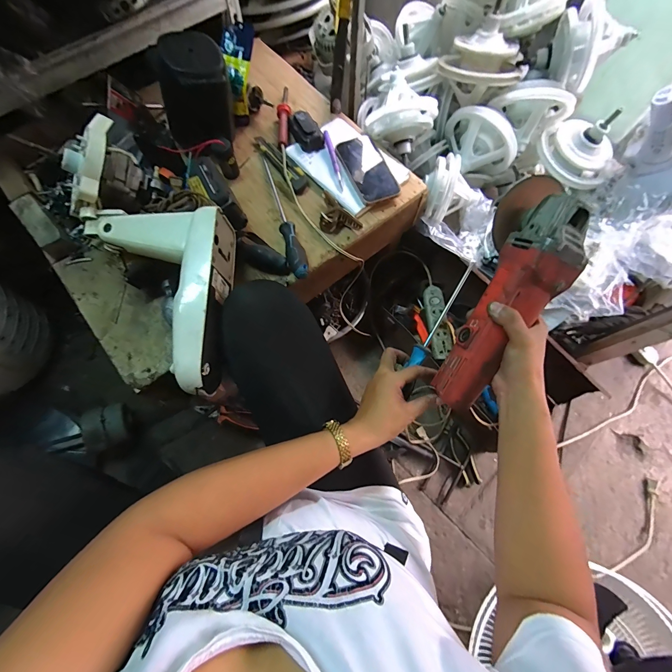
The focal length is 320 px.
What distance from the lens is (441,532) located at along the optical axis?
0.72 meters

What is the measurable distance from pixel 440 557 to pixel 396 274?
0.65 meters

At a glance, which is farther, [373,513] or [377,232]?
[377,232]

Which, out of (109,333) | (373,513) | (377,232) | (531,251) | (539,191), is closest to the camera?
(531,251)

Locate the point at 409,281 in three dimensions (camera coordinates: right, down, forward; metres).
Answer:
(0.182, -0.134, 0.788)

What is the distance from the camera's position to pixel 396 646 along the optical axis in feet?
0.62

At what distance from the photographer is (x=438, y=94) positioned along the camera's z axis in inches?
29.11

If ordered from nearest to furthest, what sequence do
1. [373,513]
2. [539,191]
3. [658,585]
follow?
[539,191]
[373,513]
[658,585]

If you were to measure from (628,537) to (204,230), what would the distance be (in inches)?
43.72

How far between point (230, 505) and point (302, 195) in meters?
0.54

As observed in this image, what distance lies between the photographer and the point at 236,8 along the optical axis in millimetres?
759

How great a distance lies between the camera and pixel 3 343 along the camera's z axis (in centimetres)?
68.3

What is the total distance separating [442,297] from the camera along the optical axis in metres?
0.77

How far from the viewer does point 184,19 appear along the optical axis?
70.7cm

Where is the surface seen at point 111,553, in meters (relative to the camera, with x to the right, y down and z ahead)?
(-0.170, 0.165, 0.242)

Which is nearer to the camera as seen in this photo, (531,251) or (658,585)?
(531,251)

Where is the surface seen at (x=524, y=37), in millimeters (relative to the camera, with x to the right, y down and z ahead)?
(379, -600, 642)

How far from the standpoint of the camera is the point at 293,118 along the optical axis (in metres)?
0.66

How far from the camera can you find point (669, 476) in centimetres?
78.3

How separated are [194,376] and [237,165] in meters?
0.46

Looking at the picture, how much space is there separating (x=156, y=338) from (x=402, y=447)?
0.57 metres

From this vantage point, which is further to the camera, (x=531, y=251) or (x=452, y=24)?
(x=452, y=24)

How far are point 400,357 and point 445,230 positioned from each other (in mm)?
384
